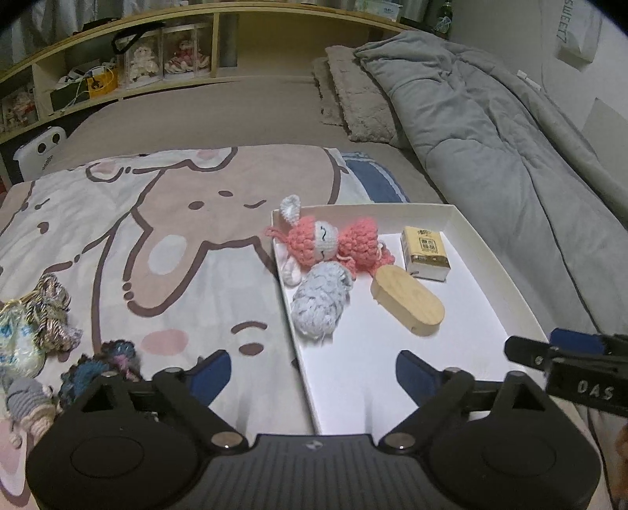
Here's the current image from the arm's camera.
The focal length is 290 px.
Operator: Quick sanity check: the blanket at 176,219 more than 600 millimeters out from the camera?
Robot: No
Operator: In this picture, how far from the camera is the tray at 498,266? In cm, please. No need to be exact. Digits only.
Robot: 31
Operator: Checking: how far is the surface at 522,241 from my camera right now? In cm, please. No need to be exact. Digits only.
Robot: 36
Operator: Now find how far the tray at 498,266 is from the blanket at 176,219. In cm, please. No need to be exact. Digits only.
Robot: 42
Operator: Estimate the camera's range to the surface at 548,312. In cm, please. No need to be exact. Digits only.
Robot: 32
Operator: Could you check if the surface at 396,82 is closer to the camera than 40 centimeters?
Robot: No
